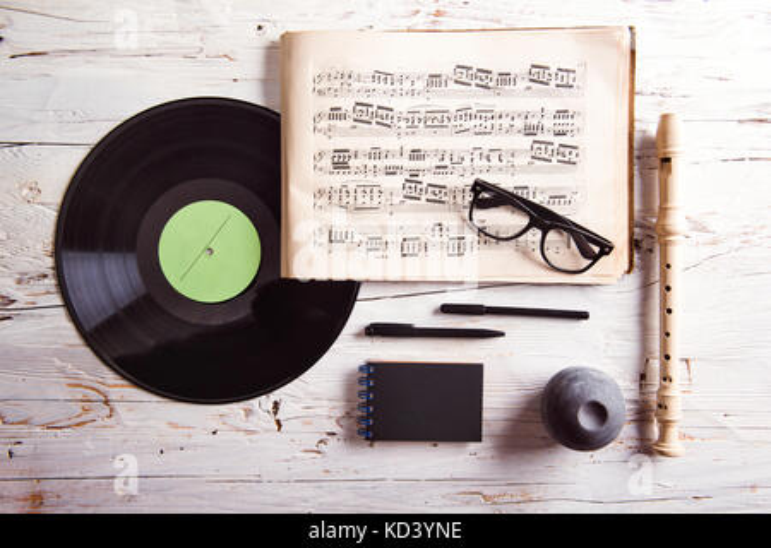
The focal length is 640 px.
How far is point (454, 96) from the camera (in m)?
0.623
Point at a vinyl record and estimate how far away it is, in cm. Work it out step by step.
Pixel: (192, 256)
Opposite edges: (137, 115), (247, 396)
Span in pixels = √((247 − 137)² + (396 − 115)²) = 302 px
Actual span ≈ 30.0 cm
Distance = focal length × actual span / span in pixels = 640 × 30.0 / 302 = 63.6 cm
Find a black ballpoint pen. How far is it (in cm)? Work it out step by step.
Pixel: (514, 312)
Opposite edges: (439, 307), (588, 315)
Span in pixels = √((588 − 439)² + (315 − 307)²) = 149 px
Actual span ≈ 14.8 cm
Distance = focal length × actual span / span in pixels = 640 × 14.8 / 149 = 63.6 cm
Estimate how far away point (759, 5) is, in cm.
63.6
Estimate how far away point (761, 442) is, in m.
0.643
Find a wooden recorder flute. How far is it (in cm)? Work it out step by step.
Pixel: (670, 285)
Opposite edges: (667, 113), (667, 456)
Span in pixels = 456 − 113 = 343 px
Actual span ≈ 32.6 cm
Distance = focal length × actual span / span in pixels = 640 × 32.6 / 343 = 60.8 cm
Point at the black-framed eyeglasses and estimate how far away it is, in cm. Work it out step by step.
Pixel: (528, 216)
Opposite edges: (472, 197), (602, 257)
Span in pixels = √((602 − 472)² + (257 − 197)²) = 143 px
Actual span ≈ 14.0 cm
Distance = focal length × actual span / span in pixels = 640 × 14.0 / 143 = 62.7 cm
